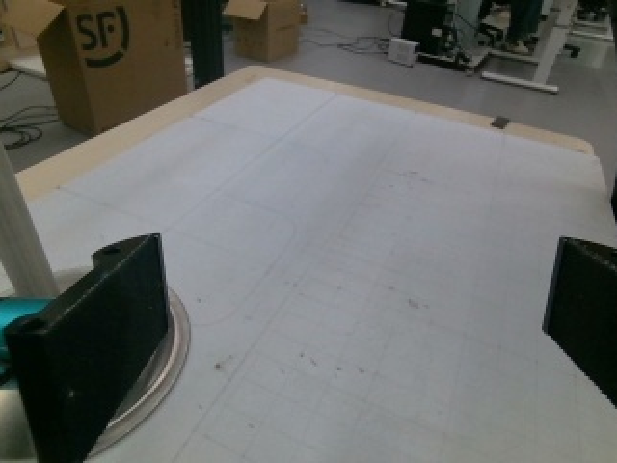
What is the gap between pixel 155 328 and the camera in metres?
0.082

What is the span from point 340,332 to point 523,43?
13.433 feet

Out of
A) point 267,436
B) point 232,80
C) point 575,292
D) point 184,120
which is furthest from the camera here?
point 232,80

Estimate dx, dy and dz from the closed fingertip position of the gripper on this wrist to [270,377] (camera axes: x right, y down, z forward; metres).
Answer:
(-0.034, 0.081, 0.142)

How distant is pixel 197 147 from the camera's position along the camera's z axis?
18.86 inches

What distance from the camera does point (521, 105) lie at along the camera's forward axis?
2677 mm

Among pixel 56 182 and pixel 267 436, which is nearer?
pixel 267 436

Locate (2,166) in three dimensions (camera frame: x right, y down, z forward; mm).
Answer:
(-132, -28, 181)

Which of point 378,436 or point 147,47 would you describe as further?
point 147,47

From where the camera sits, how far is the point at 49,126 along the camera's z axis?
1842 mm

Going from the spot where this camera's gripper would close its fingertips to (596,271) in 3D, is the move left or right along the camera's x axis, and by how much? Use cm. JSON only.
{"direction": "right", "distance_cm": 4.0}

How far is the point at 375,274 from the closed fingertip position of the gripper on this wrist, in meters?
0.226

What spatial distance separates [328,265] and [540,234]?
21.5 cm

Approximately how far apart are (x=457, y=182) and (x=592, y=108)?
2959mm

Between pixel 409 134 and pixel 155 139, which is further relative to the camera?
pixel 409 134

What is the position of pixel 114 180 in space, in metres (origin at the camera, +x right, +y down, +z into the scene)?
(-0.191, -0.050, 0.414)

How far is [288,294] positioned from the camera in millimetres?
311

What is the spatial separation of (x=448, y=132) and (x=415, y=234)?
0.256 meters

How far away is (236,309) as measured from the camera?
0.295 m

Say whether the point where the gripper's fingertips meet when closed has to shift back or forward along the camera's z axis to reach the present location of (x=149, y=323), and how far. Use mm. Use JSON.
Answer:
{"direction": "back", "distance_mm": 34}

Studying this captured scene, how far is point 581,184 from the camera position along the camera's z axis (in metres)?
0.481

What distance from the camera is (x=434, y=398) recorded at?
0.251m

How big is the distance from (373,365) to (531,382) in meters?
0.102

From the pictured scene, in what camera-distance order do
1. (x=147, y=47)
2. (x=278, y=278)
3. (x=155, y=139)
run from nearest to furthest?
(x=278, y=278) < (x=155, y=139) < (x=147, y=47)

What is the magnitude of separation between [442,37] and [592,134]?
51.19 inches

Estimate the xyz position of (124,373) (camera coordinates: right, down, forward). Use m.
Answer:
(-0.032, 0.025, 0.073)

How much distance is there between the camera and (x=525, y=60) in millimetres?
3409
